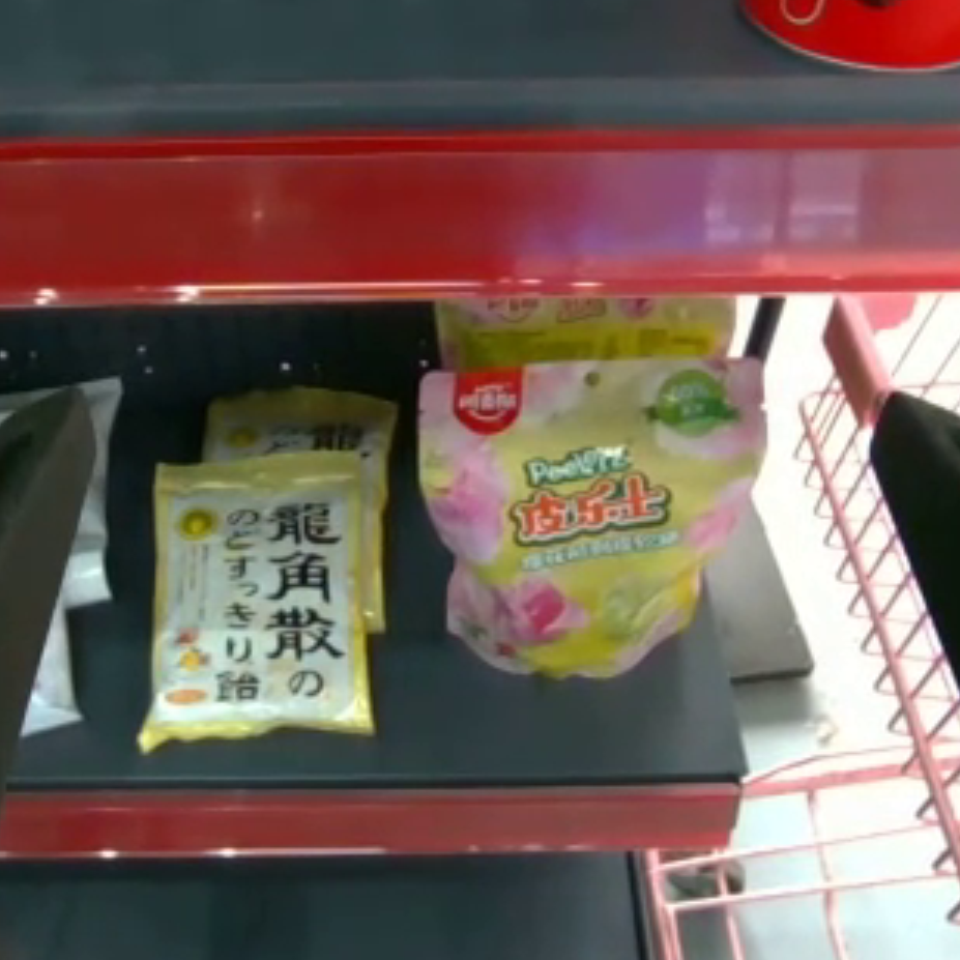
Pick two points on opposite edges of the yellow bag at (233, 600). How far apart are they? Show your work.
Actual size ≈ 12.4 cm
Endpoints: (157, 604), (355, 596)
Apparent size = sqrt((355 - 157)^2 + (604 - 596)^2) = 198 px
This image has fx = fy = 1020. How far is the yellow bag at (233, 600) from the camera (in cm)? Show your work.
Distance = focal length * actual size / apparent size = 1020 * 12.4 / 198 = 63.9 cm
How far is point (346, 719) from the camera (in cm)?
60.0
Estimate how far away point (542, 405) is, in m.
0.523
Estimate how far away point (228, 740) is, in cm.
60.2
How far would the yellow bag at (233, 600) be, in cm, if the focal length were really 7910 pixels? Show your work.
Distance = focal length * actual size / apparent size = 7910 * 12.4 / 198 = 495.4 cm
